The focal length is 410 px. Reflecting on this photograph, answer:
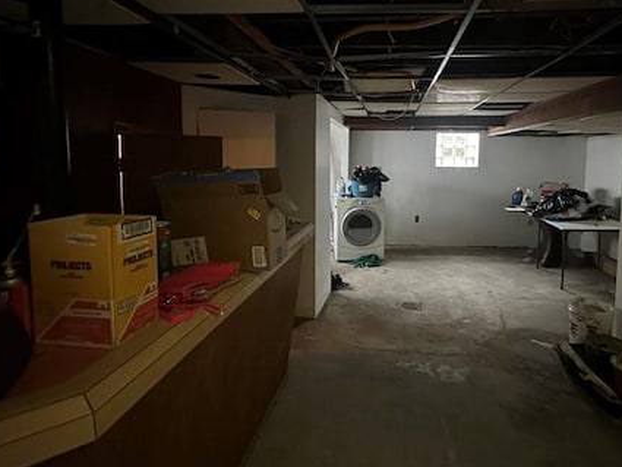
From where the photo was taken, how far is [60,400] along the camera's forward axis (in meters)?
0.89

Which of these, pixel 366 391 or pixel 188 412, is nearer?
pixel 188 412

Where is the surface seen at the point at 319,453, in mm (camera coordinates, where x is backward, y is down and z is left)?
(-2233, 1097, -61)

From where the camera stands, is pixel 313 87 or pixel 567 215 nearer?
pixel 313 87

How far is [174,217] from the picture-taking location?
1742 mm

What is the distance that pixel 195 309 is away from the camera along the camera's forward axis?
1348mm

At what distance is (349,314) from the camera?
4.04 meters

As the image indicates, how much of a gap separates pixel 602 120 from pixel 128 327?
3.83 meters

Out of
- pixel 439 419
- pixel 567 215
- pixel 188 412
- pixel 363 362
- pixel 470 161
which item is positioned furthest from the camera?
pixel 470 161

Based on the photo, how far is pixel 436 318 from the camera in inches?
152

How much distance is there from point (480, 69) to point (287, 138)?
71.2 inches

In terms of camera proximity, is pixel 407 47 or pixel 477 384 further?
pixel 477 384

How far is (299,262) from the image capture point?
262 centimetres

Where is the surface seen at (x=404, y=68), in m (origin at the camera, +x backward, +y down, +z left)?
(-2.29, -0.98, -0.56)

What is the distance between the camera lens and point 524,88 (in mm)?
2784

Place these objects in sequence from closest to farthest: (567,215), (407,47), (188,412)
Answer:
(188,412) < (407,47) < (567,215)

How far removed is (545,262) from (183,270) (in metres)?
5.36

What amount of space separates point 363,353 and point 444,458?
116 centimetres

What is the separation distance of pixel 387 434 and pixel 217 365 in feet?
3.99

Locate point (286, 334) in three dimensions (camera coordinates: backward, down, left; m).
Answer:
(-2.67, 0.61, 0.14)

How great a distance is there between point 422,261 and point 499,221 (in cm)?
172

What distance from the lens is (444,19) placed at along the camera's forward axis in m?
1.48

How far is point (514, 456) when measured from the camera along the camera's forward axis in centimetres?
211
